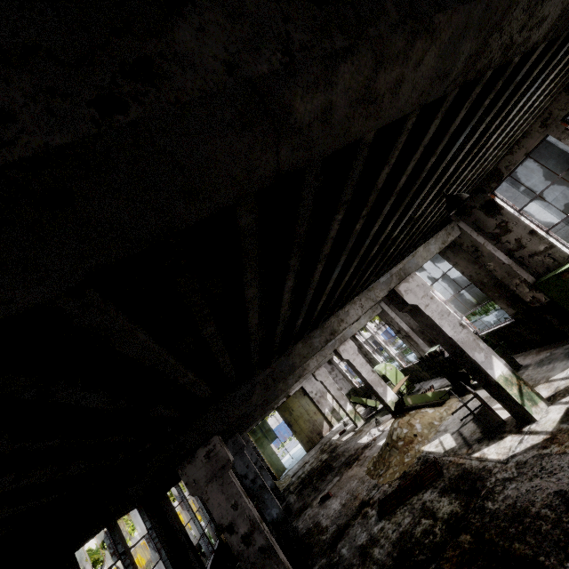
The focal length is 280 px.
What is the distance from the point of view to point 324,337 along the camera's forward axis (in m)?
6.48

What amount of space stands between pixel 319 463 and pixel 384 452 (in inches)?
298

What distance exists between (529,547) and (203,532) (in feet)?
41.3

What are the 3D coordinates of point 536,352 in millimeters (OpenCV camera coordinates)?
(7510, 2026, 8477)

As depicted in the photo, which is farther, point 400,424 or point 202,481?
point 400,424

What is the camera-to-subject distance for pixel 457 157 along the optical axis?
4.04 meters

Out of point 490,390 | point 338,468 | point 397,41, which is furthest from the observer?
point 338,468

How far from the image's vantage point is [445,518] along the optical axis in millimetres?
5527

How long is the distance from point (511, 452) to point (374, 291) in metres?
4.20

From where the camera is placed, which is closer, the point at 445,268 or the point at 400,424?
the point at 400,424

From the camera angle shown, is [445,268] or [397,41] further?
[445,268]

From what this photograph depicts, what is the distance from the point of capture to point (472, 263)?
8852 mm

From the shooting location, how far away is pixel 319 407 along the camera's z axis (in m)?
22.7

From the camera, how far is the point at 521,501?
462cm

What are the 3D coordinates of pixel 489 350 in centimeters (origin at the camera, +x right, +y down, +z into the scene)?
(473, 153, 656)

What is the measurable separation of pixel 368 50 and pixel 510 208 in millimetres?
8825

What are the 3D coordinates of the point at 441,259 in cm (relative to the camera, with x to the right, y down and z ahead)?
(1211, -196, 2195)

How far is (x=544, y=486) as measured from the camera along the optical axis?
4.55 m

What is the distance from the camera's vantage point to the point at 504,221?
7.47 metres

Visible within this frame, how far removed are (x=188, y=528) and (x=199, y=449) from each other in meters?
39.9

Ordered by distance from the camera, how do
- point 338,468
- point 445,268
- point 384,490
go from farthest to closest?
1. point 445,268
2. point 338,468
3. point 384,490

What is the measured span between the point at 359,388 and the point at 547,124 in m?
20.3

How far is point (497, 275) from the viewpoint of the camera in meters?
8.16
